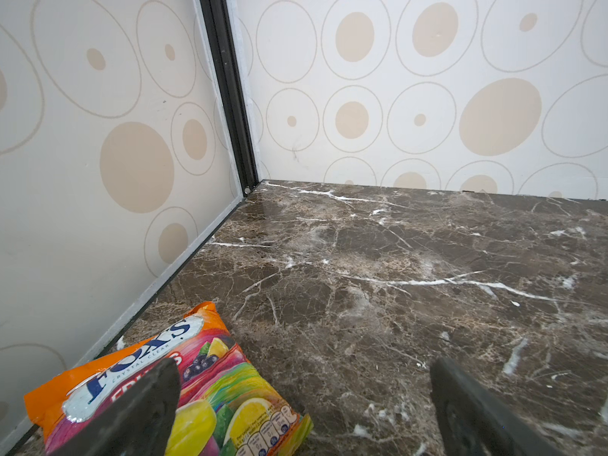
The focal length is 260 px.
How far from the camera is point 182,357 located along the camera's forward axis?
188 mm

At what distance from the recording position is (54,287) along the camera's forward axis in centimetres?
24.9

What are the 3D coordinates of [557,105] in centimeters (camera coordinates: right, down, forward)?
(36.4, -16.5, 36.4)

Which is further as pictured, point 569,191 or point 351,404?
point 569,191

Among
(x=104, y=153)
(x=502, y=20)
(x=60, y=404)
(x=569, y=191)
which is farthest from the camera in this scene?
(x=569, y=191)

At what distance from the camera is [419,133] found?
432 mm

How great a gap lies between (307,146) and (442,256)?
309mm

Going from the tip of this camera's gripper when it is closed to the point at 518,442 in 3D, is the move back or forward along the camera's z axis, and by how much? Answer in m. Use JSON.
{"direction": "back", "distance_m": 0.035}

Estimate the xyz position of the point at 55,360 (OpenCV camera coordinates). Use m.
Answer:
(-0.248, 0.124, 0.256)

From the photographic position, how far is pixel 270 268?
0.996 ft

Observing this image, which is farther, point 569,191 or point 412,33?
point 569,191

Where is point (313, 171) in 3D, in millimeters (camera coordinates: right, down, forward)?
(19, -106, 518)

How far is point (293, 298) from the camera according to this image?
266 millimetres

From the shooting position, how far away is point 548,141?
1.272 ft

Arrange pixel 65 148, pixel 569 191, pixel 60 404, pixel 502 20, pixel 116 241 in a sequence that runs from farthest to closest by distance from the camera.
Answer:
pixel 569 191 → pixel 502 20 → pixel 116 241 → pixel 65 148 → pixel 60 404

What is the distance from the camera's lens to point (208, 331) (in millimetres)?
209

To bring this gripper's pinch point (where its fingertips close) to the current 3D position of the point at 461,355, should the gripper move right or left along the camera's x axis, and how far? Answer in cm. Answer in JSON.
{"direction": "right", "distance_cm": 12.8}

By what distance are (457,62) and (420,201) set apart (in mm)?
194

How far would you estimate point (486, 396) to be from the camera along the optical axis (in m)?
0.072

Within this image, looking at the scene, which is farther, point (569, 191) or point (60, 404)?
point (569, 191)

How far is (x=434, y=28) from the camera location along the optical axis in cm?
35.8

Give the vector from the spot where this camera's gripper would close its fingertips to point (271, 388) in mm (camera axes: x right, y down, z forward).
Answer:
(-23, 53, 83)

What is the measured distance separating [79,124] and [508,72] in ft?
1.763

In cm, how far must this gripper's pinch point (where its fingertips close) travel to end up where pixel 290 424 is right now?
9.0

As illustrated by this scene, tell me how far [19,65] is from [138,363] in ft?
0.810

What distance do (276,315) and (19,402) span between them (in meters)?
0.241

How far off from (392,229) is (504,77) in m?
0.265
